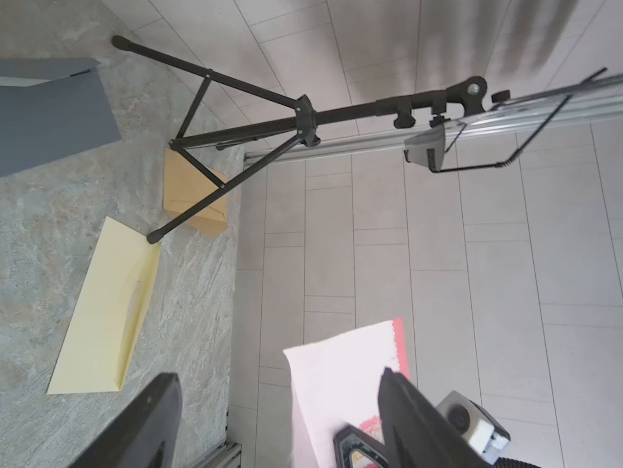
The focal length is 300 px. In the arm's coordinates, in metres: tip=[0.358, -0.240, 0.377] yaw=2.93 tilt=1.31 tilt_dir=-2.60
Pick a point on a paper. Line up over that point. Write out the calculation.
Paper: pixel (344, 371)
Going straight down, the gripper lands: left of the picture
Gap right in the picture: about 0.152 m
Gap up in the picture: about -0.028 m
Picture right, in the arm's axes = (cos(yaw), sin(yaw)) = (cos(2.93), sin(2.93)) = (-0.978, 0.210)
Picture up, in the arm's axes = (-sin(yaw), cos(yaw)) = (-0.210, -0.978)
Move = gap right * picture right + gap up * picture up = 0.152 * (-0.978, 0.210) + (-0.028) * (-0.210, -0.978) = (-0.143, 0.059) m
Goal = tip + move = (0.358, -0.240) + (-0.143, 0.059) = (0.215, -0.181) m
Length of the move = sqrt((-0.143)^2 + 0.059^2) = 0.155 m
Lined up before the move (within 0.02 m)? 0.155 >= 0.02, so no
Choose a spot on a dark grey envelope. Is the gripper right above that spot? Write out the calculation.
Dark grey envelope: pixel (3, 125)
Going straight down, the gripper lands: left of the picture
Gap right in the picture: about 0.077 m
Gap up in the picture: about 0.194 m
Picture right, in the arm's axes = (cos(yaw), sin(yaw)) = (cos(2.93), sin(2.93)) = (-0.978, 0.210)
Picture up, in the arm's axes = (-sin(yaw), cos(yaw)) = (-0.210, -0.978)
Move = gap right * picture right + gap up * picture up = 0.077 * (-0.978, 0.210) + 0.194 * (-0.210, -0.978) = (-0.116, -0.174) m
Goal = tip + move = (0.358, -0.240) + (-0.116, -0.174) = (0.242, -0.414) m
Length of the move = sqrt((-0.116)^2 + (-0.174)^2) = 0.209 m
Lined up (within 0.02 m)? 0.209 >= 0.02, so no
